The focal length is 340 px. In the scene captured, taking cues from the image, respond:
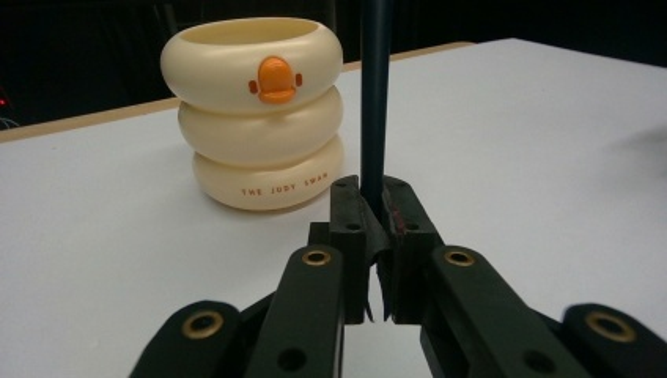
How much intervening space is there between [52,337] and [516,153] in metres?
0.308

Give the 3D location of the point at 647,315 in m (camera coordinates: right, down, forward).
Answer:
(0.134, 0.054, 0.145)

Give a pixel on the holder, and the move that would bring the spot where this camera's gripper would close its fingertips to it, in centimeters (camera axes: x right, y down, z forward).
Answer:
[260, 114], offset (-4.8, -4.5, 6.3)

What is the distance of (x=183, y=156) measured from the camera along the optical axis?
10.86 inches

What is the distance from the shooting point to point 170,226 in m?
0.204

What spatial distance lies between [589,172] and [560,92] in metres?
0.180

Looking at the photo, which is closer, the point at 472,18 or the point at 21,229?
the point at 21,229

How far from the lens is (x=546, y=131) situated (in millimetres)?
301

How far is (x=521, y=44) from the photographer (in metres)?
0.561

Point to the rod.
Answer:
[375, 101]

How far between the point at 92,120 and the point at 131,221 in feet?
0.824

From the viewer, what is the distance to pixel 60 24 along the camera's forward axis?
4.100 feet

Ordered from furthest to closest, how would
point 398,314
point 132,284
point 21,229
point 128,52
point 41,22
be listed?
1. point 128,52
2. point 41,22
3. point 21,229
4. point 132,284
5. point 398,314

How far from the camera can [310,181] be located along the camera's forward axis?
0.672 feet

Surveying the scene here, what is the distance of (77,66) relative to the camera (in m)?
1.324

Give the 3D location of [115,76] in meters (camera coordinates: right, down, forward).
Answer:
(-0.859, -0.445, 1.338)

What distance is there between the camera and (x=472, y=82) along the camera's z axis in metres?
0.409

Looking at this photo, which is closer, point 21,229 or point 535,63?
point 21,229

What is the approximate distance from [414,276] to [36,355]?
159mm
